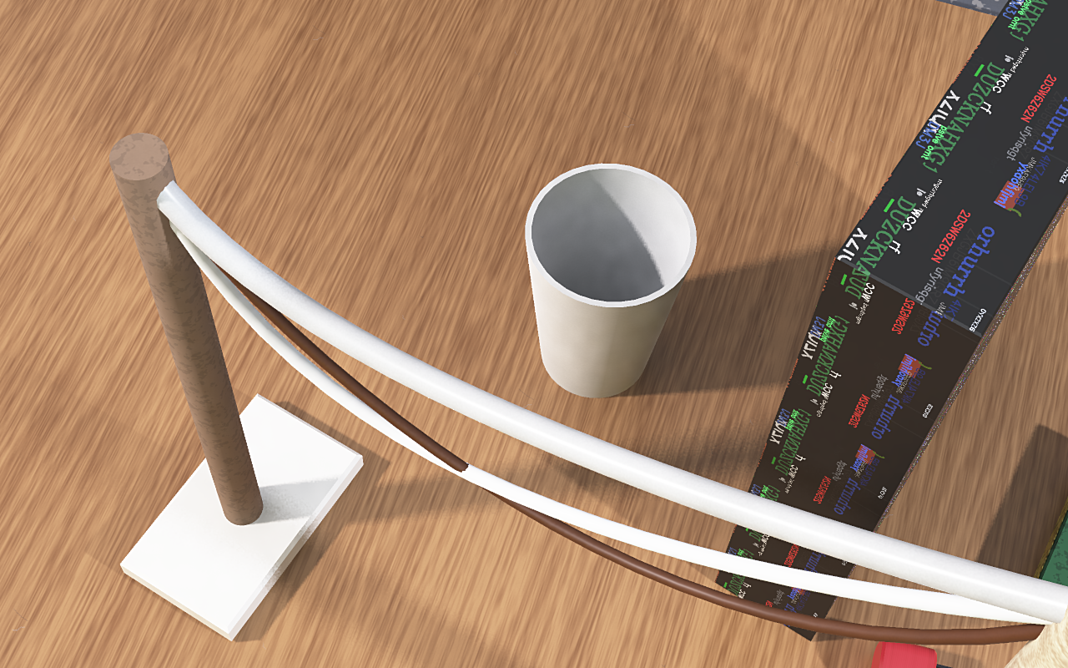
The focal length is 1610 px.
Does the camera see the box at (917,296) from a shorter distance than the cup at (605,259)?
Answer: Yes.
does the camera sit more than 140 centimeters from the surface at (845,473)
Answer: No.
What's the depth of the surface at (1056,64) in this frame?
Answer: Estimated at 58.3 centimeters.
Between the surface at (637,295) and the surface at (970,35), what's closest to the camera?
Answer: The surface at (637,295), I think.
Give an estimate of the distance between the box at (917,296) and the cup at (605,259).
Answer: Close to 32.2 centimeters.
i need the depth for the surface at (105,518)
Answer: The depth is 80.5 centimeters.
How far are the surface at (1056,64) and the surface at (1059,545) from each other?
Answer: Around 29.6 centimeters, point to point.
